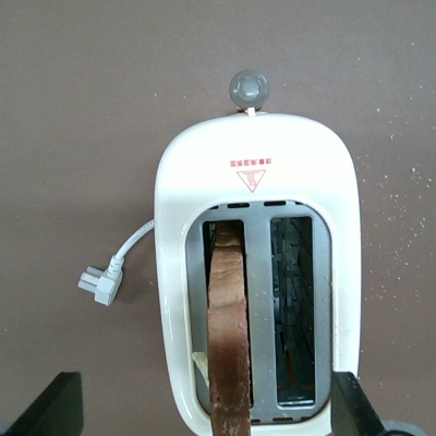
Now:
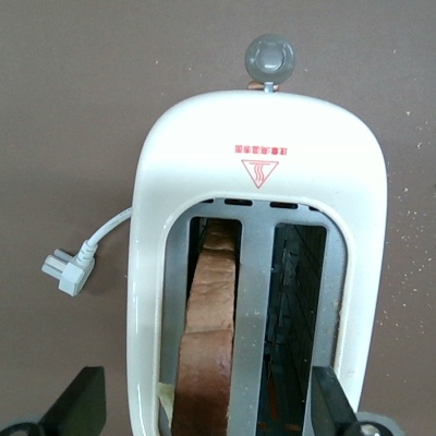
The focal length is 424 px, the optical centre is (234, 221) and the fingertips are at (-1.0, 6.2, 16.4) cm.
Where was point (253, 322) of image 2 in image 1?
[262, 300]
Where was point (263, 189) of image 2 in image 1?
[256, 192]
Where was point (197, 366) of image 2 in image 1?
[221, 329]
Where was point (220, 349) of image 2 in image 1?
[237, 315]
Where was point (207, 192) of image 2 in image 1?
[213, 200]
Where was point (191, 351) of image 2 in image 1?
[215, 319]
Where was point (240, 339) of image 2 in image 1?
[254, 315]
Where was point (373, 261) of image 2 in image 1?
[352, 238]
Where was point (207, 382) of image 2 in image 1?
[230, 339]
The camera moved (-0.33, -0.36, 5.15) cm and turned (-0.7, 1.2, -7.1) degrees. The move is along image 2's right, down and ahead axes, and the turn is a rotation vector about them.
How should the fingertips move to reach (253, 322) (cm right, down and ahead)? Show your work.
Match in image 1: (262, 300)
Lens distortion: small
Corrected for the turn = (262, 300) rotated by (0.7, -1.2, 7.1) degrees = (243, 297)
Disparity in y = 297 - 322 = -25 px
Pixels from centre = 297 - 221 = 76 px
Depth = (focal length * move down - pixels from centre * move ahead) / disparity = (424 * (-0.36) - 76 * 5.15) / (-25) = (-152.64 - 391.4) / (-25) = -544.04 / (-25) = 21.8 cm
Right of the camera = (x - centre x) * depth / focal length = (253 - 234) * 21.8 / 424 = 1.0 cm
Down from the camera = (y - centre y) * depth / focal length = (322 - 221) * 21.8 / 424 = 5.2 cm
From the fingertips = (right, down, depth) - fingertips = (1.0, 5.2, 21.8) - (-1.0, 6.2, 16.4) = (2.0, -1.0, 5.4) cm
Would closing now pinch that exact spot? no
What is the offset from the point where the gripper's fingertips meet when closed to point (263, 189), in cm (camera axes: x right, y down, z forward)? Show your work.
Match in image 1: (256, 192)
Lens distortion: small
Corrected for the turn = (256, 192) rotated by (0.7, -1.2, 7.1) degrees = (251, 189)
Disparity in x = 251 - 263 = -12 px
Pixels from centre = 251 - 234 = 17 px
Depth = (focal length * move right - pixels from centre * move ahead) / disparity = (424 * (-0.33) - 17 * 5.15) / (-12) = (-139.92 - 87.55) / (-12) = -227.47 / (-12) = 19.0 cm
Right of the camera = (x - centre x) * depth / focal length = (263 - 234) * 19.0 / 424 = 1.3 cm
Down from the camera = (y - centre y) * depth / focal length = (189 - 221) * 19.0 / 424 = -1.4 cm
From the fingertips = (right, down, depth) - fingertips = (1.3, -1.4, 19.0) - (-1.0, 6.2, 16.4) = (2.3, -7.6, 2.6) cm
Would closing now pinch that exact spot? no
